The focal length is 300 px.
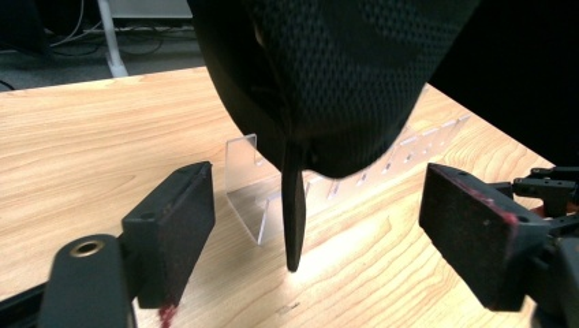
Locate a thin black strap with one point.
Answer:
(294, 212)

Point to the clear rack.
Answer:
[250,183]

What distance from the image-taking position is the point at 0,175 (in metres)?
0.255

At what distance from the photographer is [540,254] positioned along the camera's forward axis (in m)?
0.066

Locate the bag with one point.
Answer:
[328, 75]

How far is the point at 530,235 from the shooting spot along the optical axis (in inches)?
2.54
